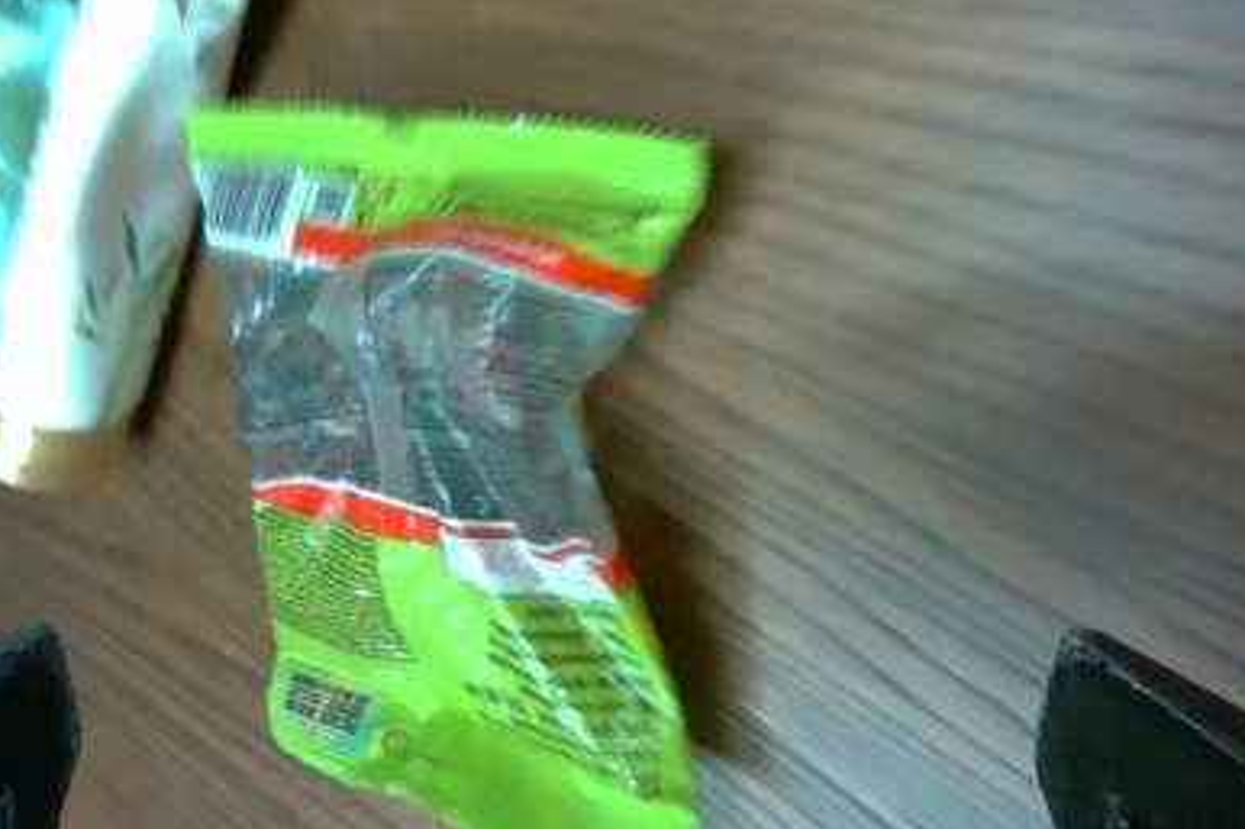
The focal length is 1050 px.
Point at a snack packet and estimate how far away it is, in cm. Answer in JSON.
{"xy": [443, 243], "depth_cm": 21.0}
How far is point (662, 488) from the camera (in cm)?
23.8
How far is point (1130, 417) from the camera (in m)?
0.182
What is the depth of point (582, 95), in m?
0.238
